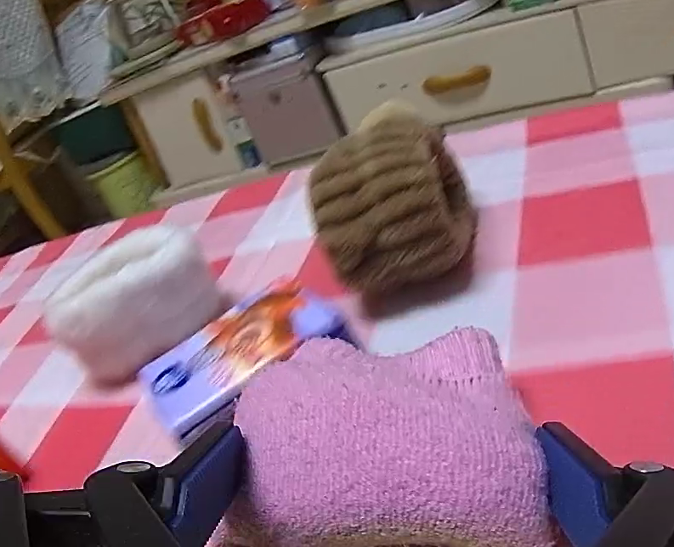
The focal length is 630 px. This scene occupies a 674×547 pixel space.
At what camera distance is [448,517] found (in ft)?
0.367

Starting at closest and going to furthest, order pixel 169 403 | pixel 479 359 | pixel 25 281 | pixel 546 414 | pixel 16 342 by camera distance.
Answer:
pixel 479 359 < pixel 546 414 < pixel 169 403 < pixel 16 342 < pixel 25 281

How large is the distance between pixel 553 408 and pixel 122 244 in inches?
8.25

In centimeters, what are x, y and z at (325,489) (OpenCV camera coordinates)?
(-0.3, 4.2, 11.8)

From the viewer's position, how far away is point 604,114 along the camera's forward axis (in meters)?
0.318

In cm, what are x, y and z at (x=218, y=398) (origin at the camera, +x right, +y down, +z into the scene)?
(-3.9, 4.1, 20.1)

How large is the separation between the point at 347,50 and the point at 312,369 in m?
1.261

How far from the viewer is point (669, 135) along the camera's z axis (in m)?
0.274

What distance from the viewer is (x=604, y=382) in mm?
175

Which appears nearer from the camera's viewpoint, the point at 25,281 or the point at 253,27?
the point at 25,281

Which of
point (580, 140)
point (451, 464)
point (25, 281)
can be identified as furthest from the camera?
point (25, 281)

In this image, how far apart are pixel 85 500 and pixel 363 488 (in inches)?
2.10

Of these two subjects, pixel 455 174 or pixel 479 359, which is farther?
pixel 455 174

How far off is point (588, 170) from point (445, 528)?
0.213 m

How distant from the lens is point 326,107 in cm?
134.6

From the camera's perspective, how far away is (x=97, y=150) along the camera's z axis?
1.723 meters

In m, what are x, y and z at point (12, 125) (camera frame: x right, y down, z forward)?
(-0.888, -0.402, 1.529)

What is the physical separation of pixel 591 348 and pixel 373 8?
1223 mm

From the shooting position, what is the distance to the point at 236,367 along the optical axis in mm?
209

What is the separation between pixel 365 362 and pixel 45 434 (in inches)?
8.30

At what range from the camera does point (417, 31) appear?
1213 millimetres

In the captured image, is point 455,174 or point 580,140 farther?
point 580,140

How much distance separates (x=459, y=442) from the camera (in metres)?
0.118
